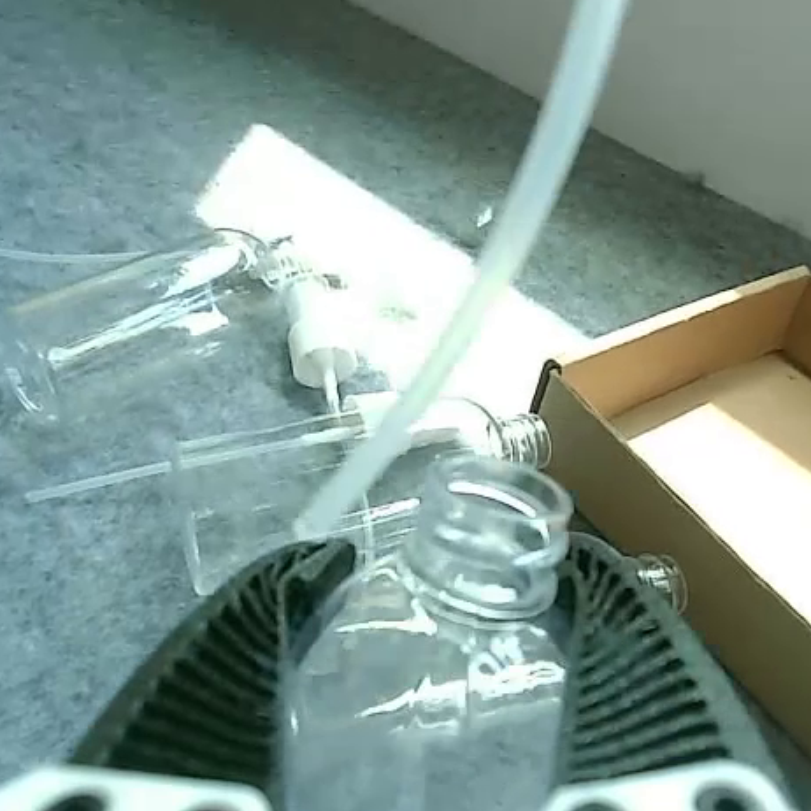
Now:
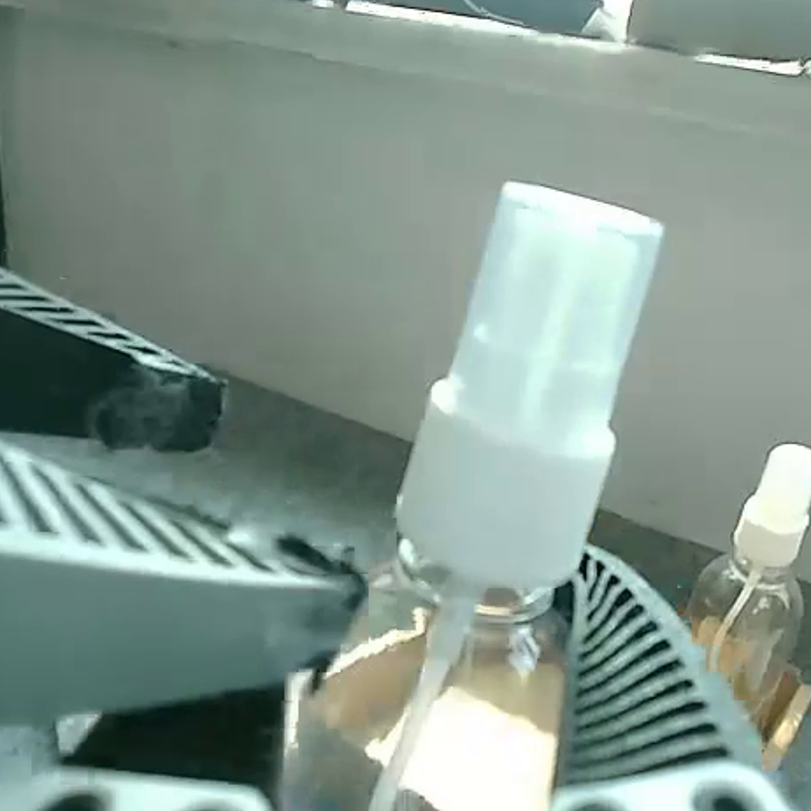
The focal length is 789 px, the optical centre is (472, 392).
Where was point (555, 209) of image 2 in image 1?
moved
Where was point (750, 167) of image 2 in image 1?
out of view
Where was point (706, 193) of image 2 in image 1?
out of view
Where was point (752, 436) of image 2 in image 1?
out of view
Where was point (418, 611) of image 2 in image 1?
moved
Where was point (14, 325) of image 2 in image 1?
moved
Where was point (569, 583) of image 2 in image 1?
on the gripper
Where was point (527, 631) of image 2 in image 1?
moved
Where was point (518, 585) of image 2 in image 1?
moved
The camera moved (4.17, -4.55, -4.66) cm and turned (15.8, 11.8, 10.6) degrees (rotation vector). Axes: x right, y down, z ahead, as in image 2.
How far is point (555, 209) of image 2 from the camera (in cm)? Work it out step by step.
In image 1: it moved, so can't triangulate
Depth: about 8.6 cm
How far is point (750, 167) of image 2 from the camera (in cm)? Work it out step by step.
In image 1: out of view, so can't triangulate
Depth: about 41.5 cm
